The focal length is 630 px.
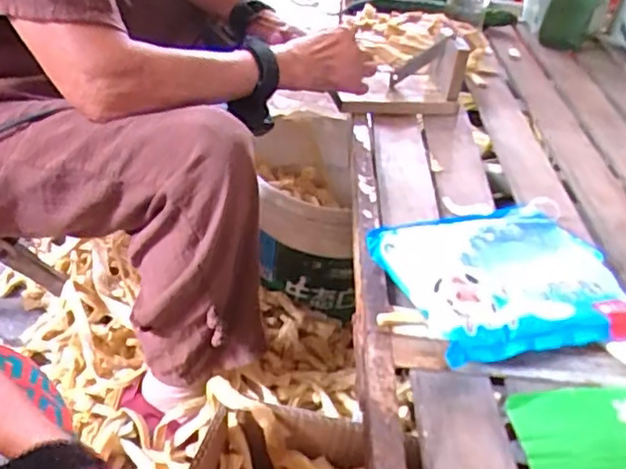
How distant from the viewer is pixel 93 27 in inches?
20.41

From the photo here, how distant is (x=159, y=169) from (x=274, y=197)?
0.853 feet

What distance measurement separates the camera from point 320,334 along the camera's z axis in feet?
2.769

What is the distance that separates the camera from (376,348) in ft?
1.561

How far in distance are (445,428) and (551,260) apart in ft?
0.661

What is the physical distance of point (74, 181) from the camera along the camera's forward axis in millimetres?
571

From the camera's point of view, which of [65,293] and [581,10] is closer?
[65,293]

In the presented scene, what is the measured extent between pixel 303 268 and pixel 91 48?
0.417m

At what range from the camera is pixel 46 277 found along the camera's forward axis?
876 millimetres

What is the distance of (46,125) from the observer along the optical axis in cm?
57.7

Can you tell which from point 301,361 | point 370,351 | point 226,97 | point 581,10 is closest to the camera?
point 370,351

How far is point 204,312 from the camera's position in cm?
61.7

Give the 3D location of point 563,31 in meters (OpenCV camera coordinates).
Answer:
(0.396, -0.322, 1.008)

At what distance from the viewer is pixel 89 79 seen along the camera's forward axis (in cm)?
52.1

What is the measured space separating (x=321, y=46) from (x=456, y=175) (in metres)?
0.200

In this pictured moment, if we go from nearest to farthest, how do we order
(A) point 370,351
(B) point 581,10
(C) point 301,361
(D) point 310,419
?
1. (A) point 370,351
2. (D) point 310,419
3. (C) point 301,361
4. (B) point 581,10

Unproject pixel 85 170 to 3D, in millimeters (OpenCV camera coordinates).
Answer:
(-202, -57, 559)

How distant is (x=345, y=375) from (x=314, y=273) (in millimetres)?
138

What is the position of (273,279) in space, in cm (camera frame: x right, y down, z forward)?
(-5.6, 6.2, 87.9)

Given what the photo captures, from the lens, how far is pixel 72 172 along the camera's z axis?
567 millimetres

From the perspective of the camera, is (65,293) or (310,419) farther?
(65,293)

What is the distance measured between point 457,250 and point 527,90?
0.440m

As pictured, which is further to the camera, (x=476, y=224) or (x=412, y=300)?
(x=476, y=224)
